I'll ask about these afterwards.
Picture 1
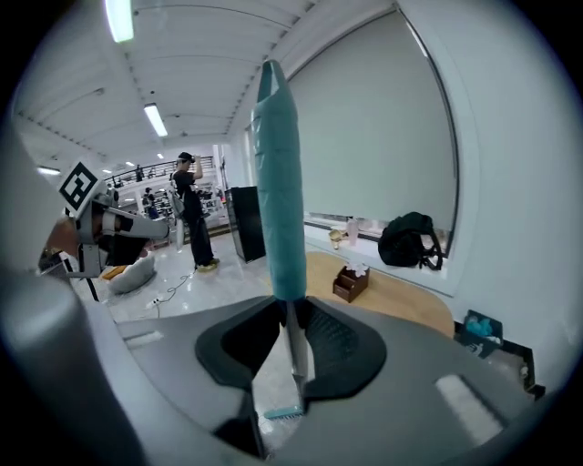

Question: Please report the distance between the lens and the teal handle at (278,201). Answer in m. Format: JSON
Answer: {"value_m": 0.07}

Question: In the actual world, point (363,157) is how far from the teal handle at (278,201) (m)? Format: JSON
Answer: {"value_m": 1.29}

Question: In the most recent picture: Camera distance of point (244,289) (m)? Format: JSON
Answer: {"value_m": 1.34}

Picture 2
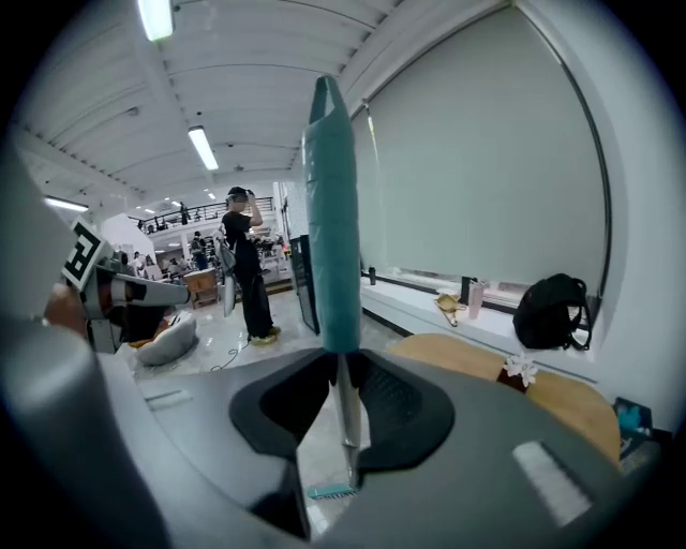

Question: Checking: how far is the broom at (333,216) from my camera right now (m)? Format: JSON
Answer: {"value_m": 0.07}

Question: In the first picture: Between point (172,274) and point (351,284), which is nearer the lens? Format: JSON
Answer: {"value": "point (351,284)"}

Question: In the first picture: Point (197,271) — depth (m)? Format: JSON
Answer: {"value_m": 1.74}

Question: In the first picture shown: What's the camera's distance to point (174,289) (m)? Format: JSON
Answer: {"value_m": 1.33}

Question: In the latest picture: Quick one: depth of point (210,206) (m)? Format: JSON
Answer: {"value_m": 3.88}

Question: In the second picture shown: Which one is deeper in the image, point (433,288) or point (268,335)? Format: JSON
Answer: {"value": "point (268,335)"}

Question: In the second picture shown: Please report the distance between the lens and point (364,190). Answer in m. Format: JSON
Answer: {"value_m": 1.79}

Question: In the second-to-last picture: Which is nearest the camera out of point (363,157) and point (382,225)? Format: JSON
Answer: {"value": "point (363,157)"}

